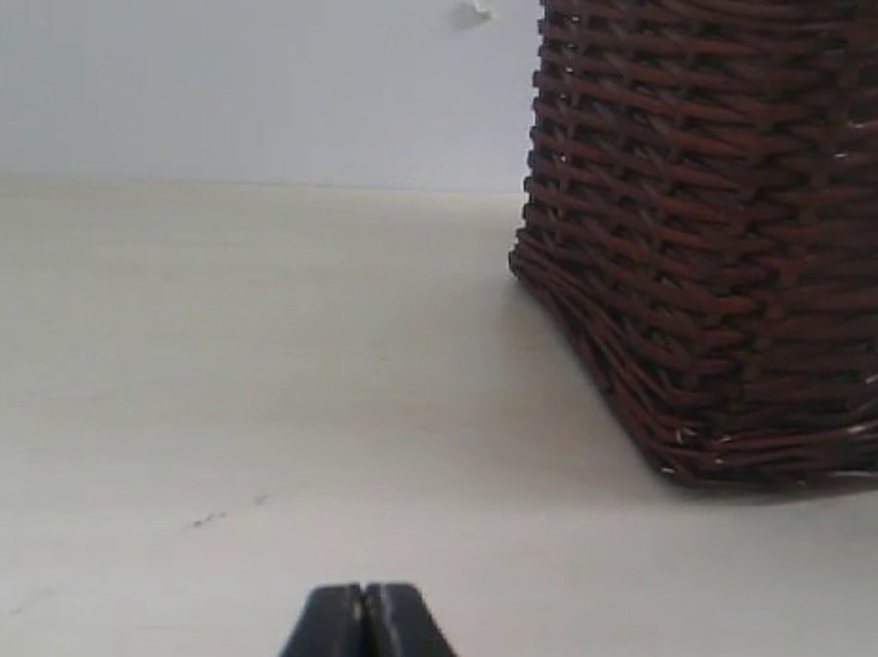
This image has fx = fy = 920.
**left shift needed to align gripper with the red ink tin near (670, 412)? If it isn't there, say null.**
null

